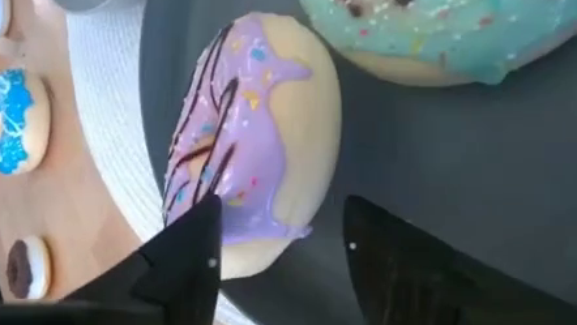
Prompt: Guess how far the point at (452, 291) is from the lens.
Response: The point at (452, 291) is at a depth of 65 mm.

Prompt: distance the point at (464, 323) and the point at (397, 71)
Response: The distance separating the point at (464, 323) and the point at (397, 71) is roughly 61 mm.

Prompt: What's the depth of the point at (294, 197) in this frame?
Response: By my estimate, the point at (294, 197) is 107 mm from the camera.

